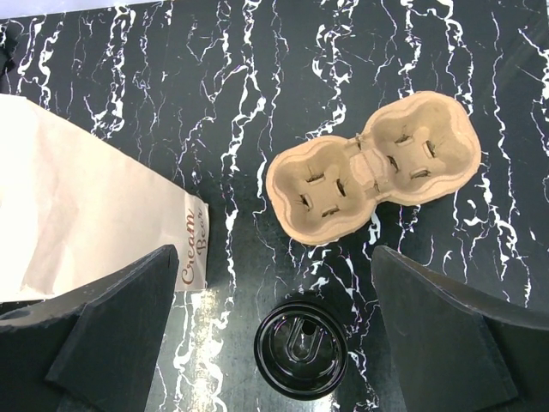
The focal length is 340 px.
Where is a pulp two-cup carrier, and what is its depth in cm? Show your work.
Position in the image: (377, 176)
Opposite edges: (274, 209), (471, 127)
Size in the image = √((471 - 274)² + (209 - 127)²) = 213 px
Actual size ≈ 21.5 cm
Distance = focal length · actual size / size in the image = 340 · 21.5 / 213 = 34.3 cm
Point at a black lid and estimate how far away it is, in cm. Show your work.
Position in the image: (301, 348)
Opposite edges: (267, 317), (337, 386)
Size in the image = √((337 - 267)² + (386 - 317)²) = 98 px
Actual size ≈ 8.9 cm
Distance = focal length · actual size / size in the image = 340 · 8.9 / 98 = 30.9 cm
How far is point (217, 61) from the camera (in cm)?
48.2
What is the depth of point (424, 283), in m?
0.098
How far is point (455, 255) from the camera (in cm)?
37.6
